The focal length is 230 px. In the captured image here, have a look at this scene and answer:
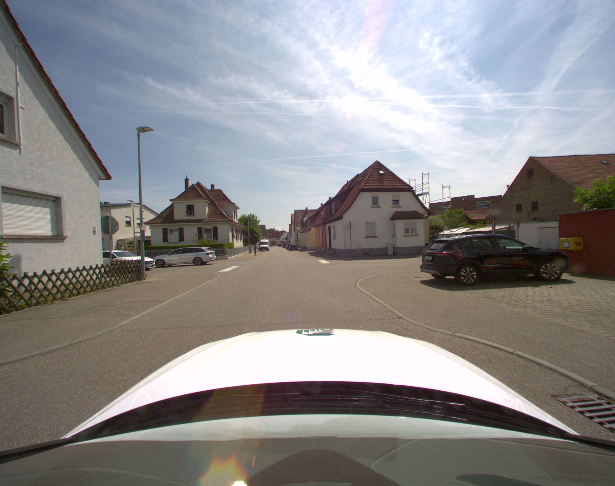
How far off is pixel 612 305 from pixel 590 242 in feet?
18.4

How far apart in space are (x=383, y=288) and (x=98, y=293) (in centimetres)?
892

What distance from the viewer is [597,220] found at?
821 centimetres

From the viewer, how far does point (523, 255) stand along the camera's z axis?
7635mm

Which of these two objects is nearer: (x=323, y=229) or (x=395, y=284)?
(x=395, y=284)

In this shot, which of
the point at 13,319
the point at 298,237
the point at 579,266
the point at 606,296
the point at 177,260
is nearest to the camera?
the point at 13,319

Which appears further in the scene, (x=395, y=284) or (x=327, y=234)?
(x=327, y=234)

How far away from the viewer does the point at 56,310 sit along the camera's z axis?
5210 mm

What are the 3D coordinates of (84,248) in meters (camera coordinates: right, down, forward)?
(-8.88, 0.27, 8.99)

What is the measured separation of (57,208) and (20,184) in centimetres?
137

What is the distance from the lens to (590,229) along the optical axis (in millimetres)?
8432

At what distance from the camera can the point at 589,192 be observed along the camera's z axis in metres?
9.16

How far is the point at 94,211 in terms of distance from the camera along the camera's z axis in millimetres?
9549

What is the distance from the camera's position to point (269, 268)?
14.1 metres

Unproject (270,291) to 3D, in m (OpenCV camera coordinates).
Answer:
(-1.29, 1.53, 7.25)

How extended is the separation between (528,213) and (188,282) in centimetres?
3547

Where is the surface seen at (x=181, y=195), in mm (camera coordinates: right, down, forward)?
(-16086, -5609, 28336)

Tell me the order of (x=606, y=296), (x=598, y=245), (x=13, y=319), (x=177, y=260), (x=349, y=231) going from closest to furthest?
(x=13, y=319) < (x=606, y=296) < (x=598, y=245) < (x=177, y=260) < (x=349, y=231)

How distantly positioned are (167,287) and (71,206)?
4865 mm

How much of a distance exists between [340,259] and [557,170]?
84.3ft

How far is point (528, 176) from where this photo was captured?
26.8m

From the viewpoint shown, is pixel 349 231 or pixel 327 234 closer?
pixel 349 231

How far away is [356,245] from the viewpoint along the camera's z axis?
2163cm
